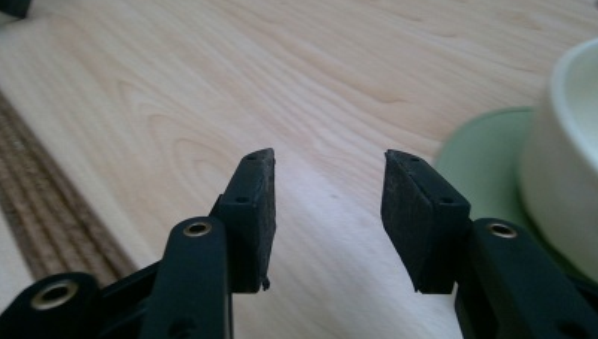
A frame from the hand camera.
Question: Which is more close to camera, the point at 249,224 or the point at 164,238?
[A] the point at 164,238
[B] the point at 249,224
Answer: B

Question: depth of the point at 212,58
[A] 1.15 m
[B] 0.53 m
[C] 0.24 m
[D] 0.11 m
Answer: C

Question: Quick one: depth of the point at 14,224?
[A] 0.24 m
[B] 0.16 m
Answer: B

